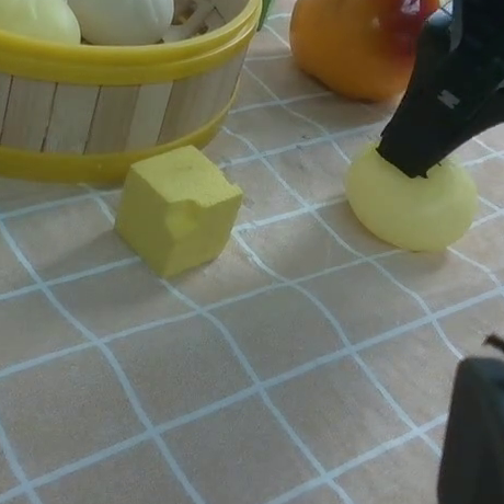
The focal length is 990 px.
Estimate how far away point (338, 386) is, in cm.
37.3
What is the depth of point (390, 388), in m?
0.379
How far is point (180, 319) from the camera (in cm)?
38.1
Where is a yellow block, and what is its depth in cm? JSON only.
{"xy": [181, 201], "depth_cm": 38.7}
